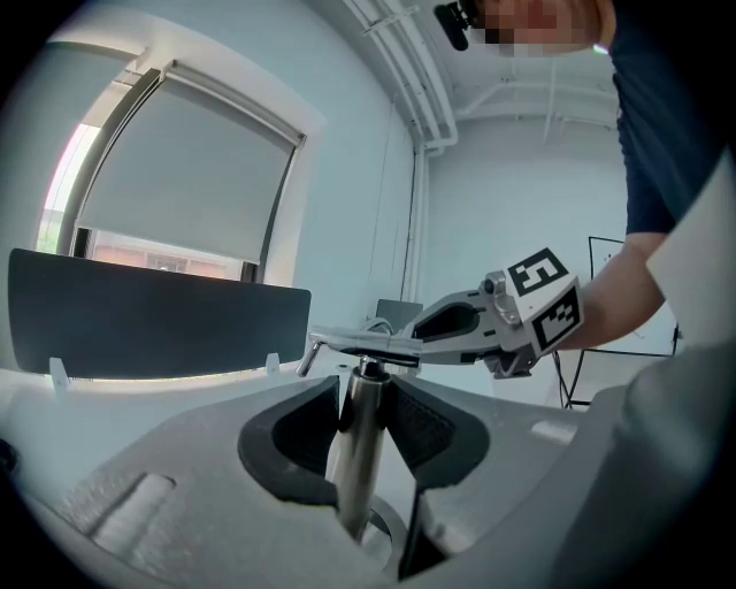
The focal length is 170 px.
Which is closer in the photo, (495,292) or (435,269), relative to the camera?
(495,292)

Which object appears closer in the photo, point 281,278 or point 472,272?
point 281,278

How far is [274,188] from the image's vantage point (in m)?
0.651

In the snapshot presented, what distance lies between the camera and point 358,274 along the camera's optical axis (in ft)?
2.950

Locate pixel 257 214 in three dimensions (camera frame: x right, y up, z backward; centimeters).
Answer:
(-45.8, 33.1, -61.7)

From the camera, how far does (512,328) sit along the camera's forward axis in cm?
13.7

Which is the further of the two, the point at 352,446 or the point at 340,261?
the point at 340,261

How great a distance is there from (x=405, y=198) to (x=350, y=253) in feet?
3.044

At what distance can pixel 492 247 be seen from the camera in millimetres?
1370

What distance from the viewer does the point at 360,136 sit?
78.9 centimetres

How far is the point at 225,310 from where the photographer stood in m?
0.345

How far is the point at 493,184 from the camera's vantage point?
1356 millimetres

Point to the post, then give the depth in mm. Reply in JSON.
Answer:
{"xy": [357, 450], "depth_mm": 89}

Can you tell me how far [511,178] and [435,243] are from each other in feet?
3.576

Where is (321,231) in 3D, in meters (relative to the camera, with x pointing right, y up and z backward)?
(-0.181, 0.246, -0.656)

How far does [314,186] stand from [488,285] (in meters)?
0.678

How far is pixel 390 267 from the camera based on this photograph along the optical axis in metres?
1.233

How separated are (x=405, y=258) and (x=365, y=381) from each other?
147.0 centimetres
